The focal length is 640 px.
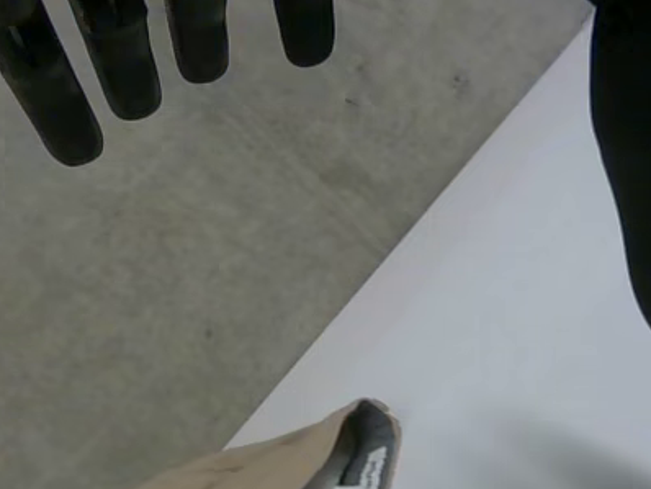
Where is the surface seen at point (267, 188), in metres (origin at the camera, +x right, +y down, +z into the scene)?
(-0.066, -0.062, 0.737)

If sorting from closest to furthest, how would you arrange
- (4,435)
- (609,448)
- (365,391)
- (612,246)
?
(609,448) → (612,246) → (365,391) → (4,435)

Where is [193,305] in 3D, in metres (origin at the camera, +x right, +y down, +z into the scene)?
(-0.148, 0.069, 0.720)

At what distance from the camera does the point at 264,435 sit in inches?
25.29

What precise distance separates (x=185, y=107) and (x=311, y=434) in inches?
16.36

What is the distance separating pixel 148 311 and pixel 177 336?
43 mm

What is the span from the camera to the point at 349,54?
756mm

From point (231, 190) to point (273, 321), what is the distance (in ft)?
0.516

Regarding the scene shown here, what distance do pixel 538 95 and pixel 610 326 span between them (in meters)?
0.484

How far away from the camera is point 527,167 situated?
0.609 meters

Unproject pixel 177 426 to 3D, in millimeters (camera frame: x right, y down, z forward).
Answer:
(-169, 208, 719)

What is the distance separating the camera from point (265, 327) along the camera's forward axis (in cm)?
74.1

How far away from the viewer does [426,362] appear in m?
0.478

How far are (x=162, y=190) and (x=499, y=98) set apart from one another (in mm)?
420

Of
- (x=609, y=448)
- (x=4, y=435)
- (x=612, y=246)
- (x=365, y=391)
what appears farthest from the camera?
(x=4, y=435)

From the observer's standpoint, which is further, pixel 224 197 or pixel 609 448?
pixel 224 197

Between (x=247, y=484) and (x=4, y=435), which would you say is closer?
(x=247, y=484)

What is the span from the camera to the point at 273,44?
2.411ft

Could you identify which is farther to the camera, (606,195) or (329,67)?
(329,67)

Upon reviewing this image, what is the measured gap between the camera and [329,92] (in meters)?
0.751

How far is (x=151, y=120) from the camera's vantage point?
0.704 metres

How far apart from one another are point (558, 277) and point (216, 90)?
17.66 inches

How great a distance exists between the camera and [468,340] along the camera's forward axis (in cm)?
44.9
